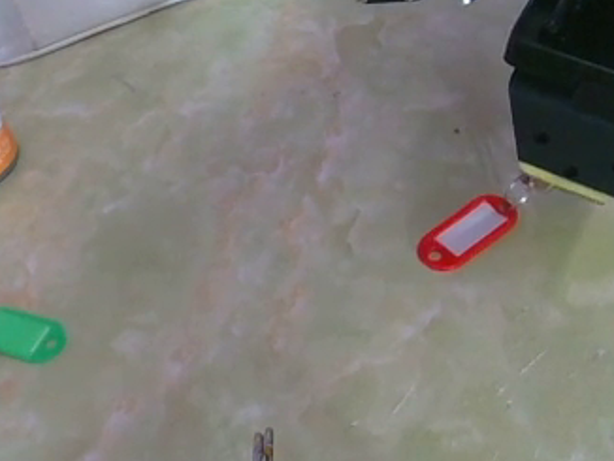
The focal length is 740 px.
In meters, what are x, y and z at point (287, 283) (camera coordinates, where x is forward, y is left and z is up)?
(0.321, 0.009, -0.023)

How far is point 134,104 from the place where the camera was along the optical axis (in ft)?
1.411

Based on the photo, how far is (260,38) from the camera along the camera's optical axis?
45.6cm

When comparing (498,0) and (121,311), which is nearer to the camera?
(121,311)

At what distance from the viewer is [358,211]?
13.55 inches

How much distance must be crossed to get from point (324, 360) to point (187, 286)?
0.075 meters

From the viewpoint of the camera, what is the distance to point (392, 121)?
0.384 metres

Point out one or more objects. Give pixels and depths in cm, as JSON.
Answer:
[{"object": "green-tagged key", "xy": [6, 335], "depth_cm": 31.8}]

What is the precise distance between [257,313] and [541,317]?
0.372ft

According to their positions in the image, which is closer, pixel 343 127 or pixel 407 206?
pixel 407 206

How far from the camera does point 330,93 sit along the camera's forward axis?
40.9 cm

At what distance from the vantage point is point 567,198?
33.0cm

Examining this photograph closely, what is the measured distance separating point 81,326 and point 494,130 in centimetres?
21.5

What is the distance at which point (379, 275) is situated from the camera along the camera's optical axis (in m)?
0.316

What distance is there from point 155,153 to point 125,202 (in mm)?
38

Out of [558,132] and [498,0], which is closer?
[558,132]

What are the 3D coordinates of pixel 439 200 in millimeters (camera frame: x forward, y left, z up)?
(341, -59, 13)

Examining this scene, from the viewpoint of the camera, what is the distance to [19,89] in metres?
0.462
